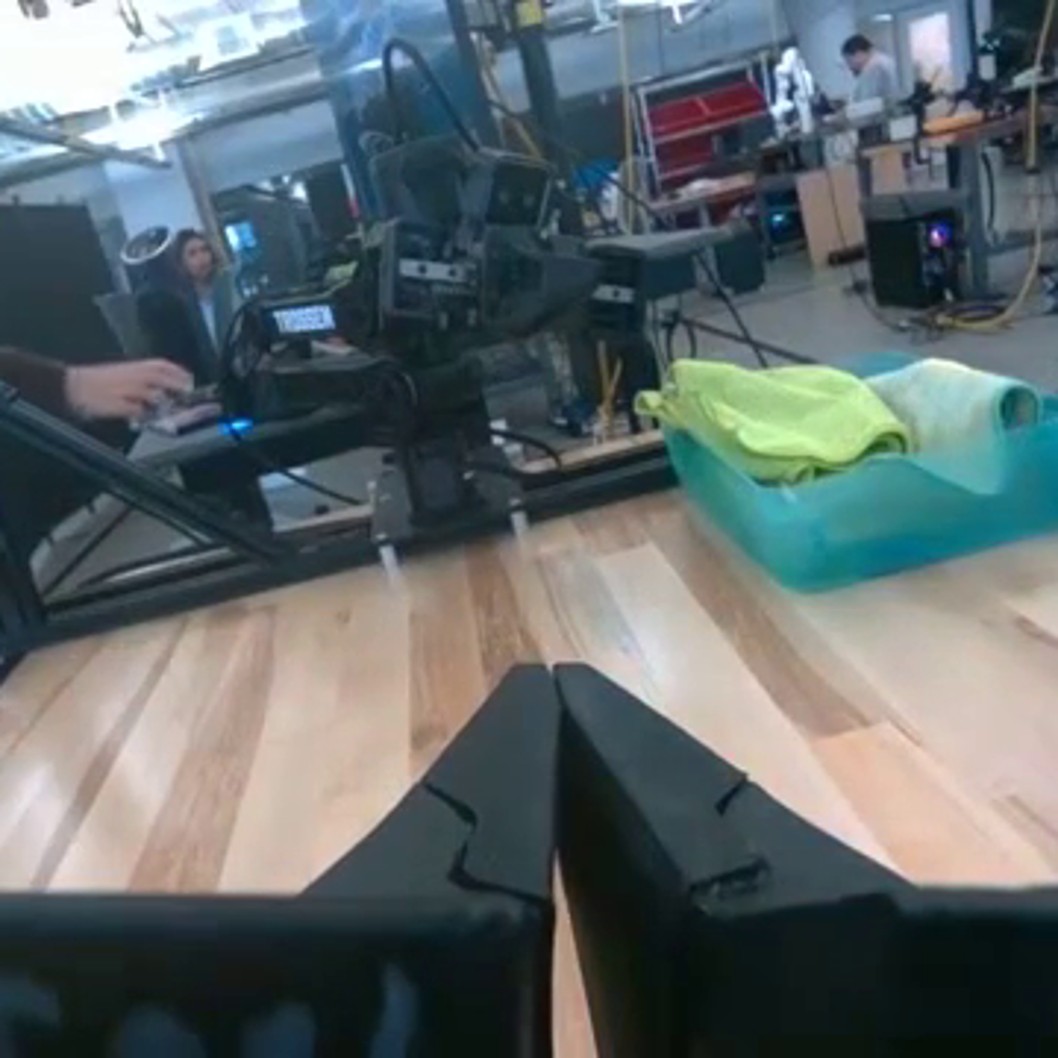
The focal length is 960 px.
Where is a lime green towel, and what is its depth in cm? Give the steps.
Position in the image: (794, 421)
Edge pixels: (661, 420), (902, 427)
Size in pixels = sqrt((902 - 661)**2 + (427 - 420)**2) = 241 px
True size ~ 15.4 cm
Depth = focal length * true size / size in pixels = 960 * 15.4 / 241 = 61.3 cm
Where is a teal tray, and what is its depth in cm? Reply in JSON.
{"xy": [894, 515], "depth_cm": 51.8}
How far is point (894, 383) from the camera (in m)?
0.64
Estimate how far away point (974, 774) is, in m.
0.36
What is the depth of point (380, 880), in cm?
6.0
